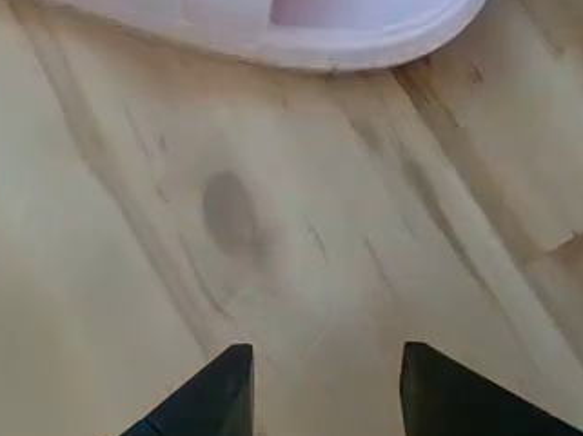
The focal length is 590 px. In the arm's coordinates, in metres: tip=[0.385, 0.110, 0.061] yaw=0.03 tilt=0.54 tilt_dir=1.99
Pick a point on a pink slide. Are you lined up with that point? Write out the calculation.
Pink slide: pixel (289, 2)
Where the gripper would land: (366, 361)
Error right in the image ≈ -0.024 m
Error up in the image ≈ 0.122 m
Image right, in the arm's axes = (cos(yaw), sin(yaw)) = (cos(0.03), sin(0.03)) = (1.000, 0.030)
Image up, in the arm's axes = (-sin(yaw), cos(yaw)) = (-0.030, 1.000)
Move = error right * image right + error up * image up = -0.024 * (1.000, 0.030) + 0.122 * (-0.030, 1.000) = (-0.028, 0.121) m
Goal = tip + move = (0.385, 0.110) + (-0.028, 0.121) = (0.357, 0.231) m
Distance to move = sqrt((-0.028)^2 + 0.121^2) = 0.124 m
Lined up (within 0.02 m)? 0.124 >= 0.02, so no
